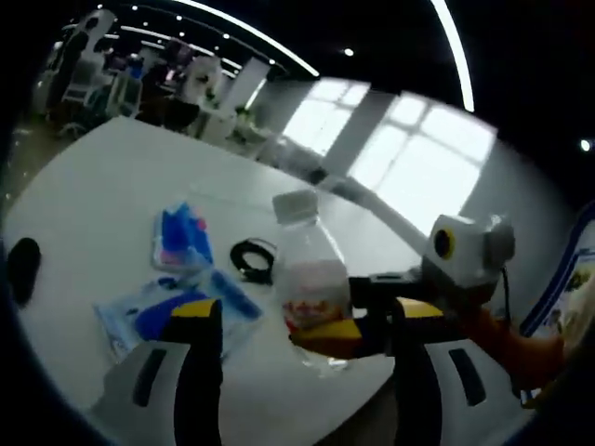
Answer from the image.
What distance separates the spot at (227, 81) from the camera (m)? 4.02
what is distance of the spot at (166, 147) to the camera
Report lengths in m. 0.58
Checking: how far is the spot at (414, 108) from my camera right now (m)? 2.28
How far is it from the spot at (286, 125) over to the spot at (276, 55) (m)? 2.05
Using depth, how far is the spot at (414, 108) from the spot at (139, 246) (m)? 3.25
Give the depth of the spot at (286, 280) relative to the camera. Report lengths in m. 0.13
